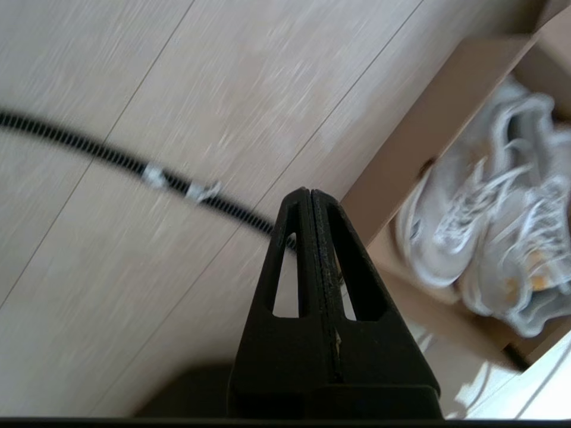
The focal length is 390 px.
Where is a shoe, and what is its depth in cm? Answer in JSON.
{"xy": [459, 191], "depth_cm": 48.1}
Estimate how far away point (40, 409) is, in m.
0.65
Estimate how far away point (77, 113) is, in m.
0.46
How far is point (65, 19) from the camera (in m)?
0.42
